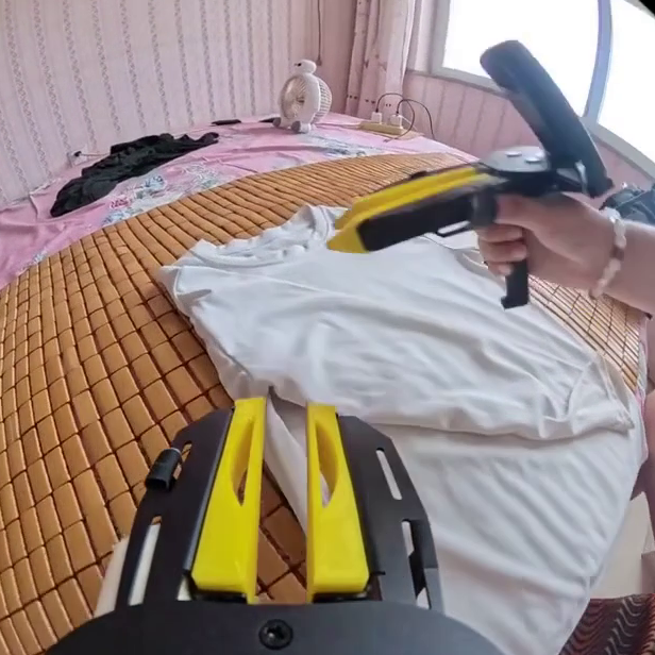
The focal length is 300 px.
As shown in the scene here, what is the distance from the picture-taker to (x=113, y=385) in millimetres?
263

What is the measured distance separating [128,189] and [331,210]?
0.608 m

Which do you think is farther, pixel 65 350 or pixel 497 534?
pixel 65 350

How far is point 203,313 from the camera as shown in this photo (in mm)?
324

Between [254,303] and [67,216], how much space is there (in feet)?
2.356

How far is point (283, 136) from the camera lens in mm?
1114

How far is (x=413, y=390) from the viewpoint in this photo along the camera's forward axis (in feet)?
0.963

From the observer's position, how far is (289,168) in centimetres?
79.3

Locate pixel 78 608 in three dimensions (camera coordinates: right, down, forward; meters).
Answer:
(-0.194, 0.208, 0.106)

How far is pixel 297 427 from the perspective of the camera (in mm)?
248

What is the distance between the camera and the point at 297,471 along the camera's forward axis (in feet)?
0.715

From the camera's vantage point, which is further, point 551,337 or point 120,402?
point 551,337

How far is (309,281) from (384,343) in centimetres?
13.6

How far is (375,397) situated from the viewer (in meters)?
0.283

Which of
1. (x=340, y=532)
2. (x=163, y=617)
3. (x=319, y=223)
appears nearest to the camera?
(x=163, y=617)

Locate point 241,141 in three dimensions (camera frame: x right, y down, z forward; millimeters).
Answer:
(-298, -733, 1041)

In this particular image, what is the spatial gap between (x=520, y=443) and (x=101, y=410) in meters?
0.437

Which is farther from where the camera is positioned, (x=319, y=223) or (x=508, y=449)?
(x=319, y=223)

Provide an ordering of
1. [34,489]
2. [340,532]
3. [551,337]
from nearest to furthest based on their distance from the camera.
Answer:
[340,532] → [34,489] → [551,337]

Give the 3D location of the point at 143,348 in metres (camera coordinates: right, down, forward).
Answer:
(-0.208, 0.015, 0.301)

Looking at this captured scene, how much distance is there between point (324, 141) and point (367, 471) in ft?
4.076

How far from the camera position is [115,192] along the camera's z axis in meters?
0.697

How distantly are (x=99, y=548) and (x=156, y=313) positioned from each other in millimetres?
276
